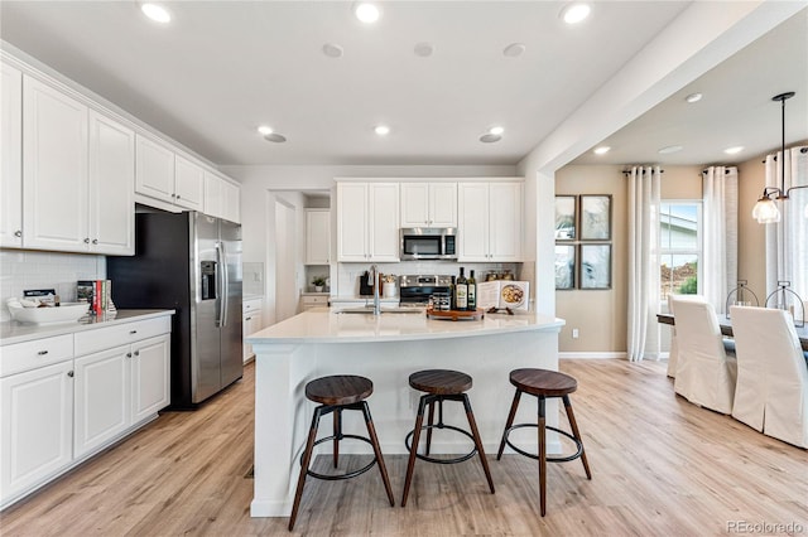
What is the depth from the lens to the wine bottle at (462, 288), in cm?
228.1
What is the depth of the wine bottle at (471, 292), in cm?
229.1
